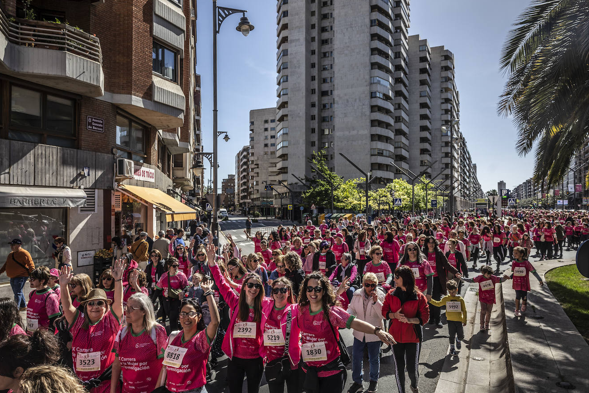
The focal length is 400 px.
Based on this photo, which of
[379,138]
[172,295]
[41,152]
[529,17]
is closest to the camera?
[172,295]

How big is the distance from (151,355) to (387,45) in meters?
78.3

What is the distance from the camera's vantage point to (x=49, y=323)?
209 inches

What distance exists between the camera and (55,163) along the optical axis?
12490mm

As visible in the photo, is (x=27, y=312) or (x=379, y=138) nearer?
(x=27, y=312)

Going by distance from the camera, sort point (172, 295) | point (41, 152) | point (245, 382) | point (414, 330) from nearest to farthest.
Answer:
point (414, 330) → point (245, 382) → point (172, 295) → point (41, 152)

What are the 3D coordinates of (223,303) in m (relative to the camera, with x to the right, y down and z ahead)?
(-1.22, 1.83, 6.94)

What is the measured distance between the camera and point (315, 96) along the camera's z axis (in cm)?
7639

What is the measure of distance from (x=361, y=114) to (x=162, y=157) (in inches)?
2068

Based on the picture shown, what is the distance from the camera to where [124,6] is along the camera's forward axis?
15372 millimetres

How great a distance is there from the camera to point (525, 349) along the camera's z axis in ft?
21.8

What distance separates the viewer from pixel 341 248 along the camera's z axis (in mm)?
11310

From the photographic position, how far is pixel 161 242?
12633 millimetres

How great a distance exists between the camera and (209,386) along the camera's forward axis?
229 inches

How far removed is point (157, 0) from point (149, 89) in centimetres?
388

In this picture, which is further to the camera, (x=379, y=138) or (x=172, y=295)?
(x=379, y=138)

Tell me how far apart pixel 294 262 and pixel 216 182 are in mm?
7738

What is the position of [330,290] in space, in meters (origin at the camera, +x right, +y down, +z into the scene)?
(0.39, 1.00, 4.33)

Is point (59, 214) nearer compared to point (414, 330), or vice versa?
point (414, 330)

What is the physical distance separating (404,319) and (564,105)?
6788 mm

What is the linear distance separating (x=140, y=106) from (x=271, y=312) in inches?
520

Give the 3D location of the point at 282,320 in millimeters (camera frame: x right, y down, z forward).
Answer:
(-131, 1385, 4511)

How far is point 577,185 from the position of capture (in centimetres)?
7636
